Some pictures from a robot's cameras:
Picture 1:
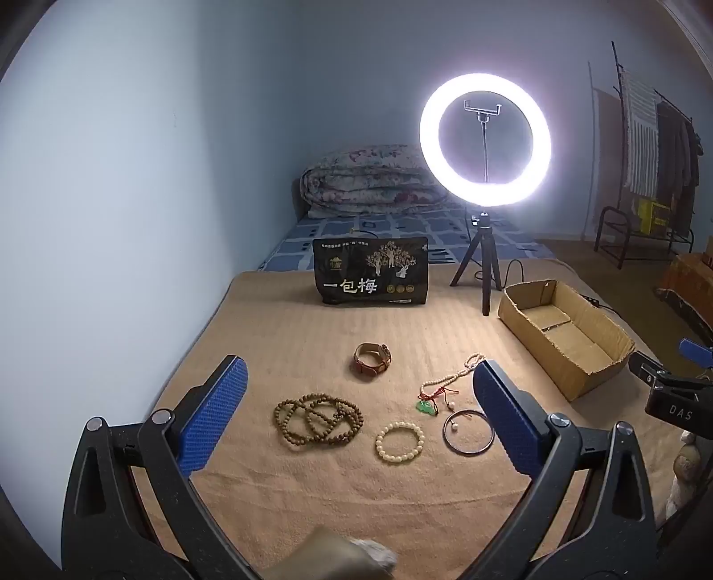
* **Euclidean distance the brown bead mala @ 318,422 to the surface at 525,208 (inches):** 78.7
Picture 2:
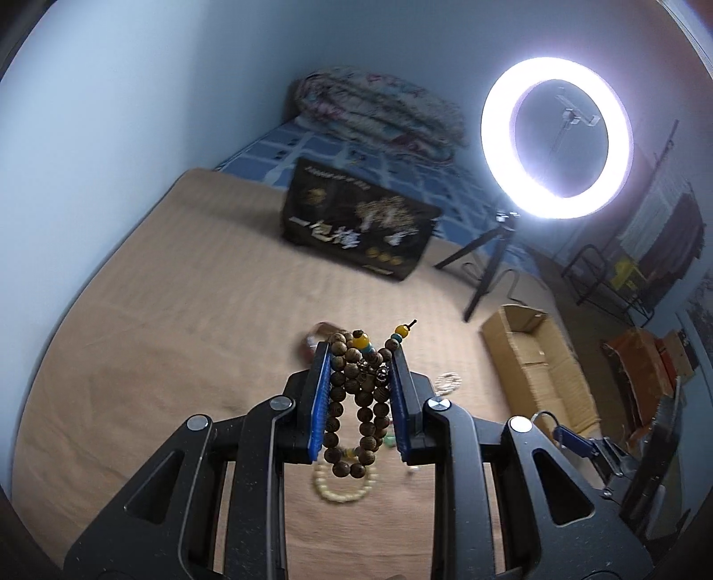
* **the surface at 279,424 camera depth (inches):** 2.7
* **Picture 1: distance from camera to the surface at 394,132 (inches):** 57.8
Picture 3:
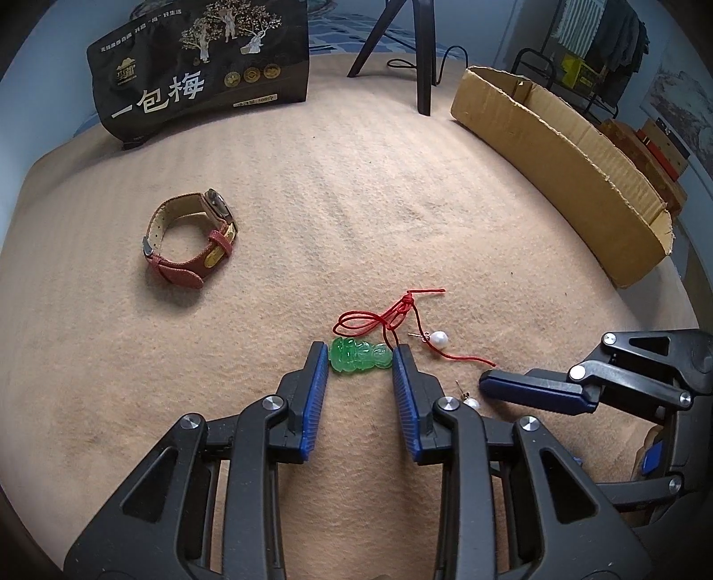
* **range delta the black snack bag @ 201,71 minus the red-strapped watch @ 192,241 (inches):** 1.1
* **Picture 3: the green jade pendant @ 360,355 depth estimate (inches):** 4.8
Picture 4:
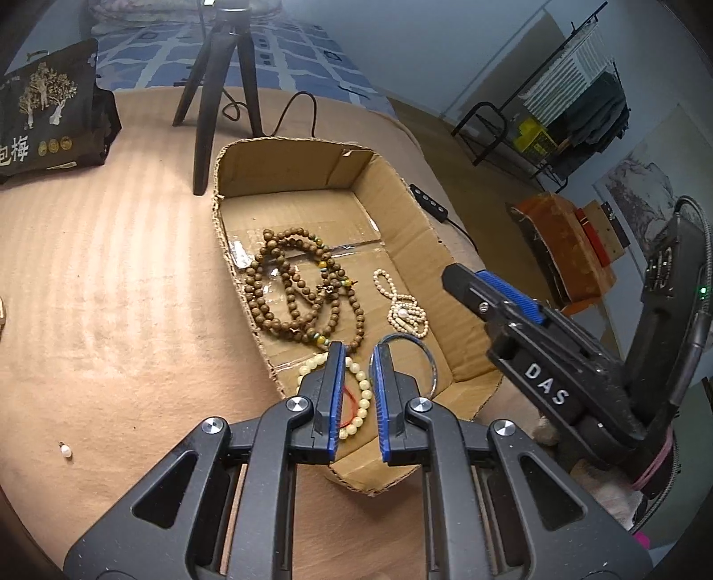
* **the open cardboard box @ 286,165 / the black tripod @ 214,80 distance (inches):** 4.4
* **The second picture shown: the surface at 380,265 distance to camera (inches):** 17.6
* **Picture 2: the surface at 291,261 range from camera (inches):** 16.3
